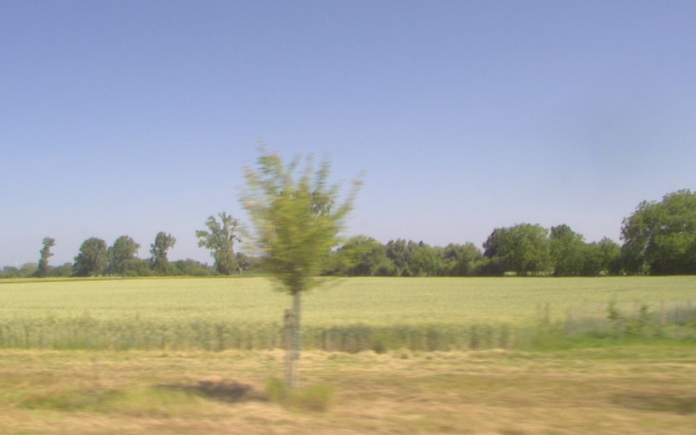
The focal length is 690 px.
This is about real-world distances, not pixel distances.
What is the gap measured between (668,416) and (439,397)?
11.1 ft

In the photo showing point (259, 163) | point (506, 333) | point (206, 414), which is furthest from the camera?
point (506, 333)

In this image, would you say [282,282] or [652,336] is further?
[652,336]

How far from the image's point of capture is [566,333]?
21.3m

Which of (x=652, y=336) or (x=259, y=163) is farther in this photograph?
(x=652, y=336)

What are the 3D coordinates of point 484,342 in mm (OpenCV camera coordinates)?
(3667, 3249, 18581)

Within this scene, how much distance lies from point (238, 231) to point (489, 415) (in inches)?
187

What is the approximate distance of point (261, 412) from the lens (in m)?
9.94

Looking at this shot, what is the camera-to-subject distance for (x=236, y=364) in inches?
638

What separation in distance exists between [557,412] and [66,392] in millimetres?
7934

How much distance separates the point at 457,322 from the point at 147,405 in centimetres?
1140

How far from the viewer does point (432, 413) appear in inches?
394

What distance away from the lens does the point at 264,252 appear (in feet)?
37.6

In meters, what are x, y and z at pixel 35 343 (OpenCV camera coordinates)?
(-9.09, 3.50, 19.23)

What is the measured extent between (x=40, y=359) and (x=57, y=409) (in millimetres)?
7113

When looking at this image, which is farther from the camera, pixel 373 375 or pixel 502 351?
pixel 502 351

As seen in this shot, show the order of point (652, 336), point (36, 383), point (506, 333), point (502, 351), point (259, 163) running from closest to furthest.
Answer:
point (259, 163) → point (36, 383) → point (502, 351) → point (506, 333) → point (652, 336)

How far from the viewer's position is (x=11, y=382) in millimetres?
12971

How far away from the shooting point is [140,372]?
47.2 feet

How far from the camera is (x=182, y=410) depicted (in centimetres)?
1004

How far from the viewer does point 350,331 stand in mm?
18856

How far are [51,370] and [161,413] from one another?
19.8ft

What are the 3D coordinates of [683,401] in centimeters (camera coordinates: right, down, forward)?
(533, 282, 1105)
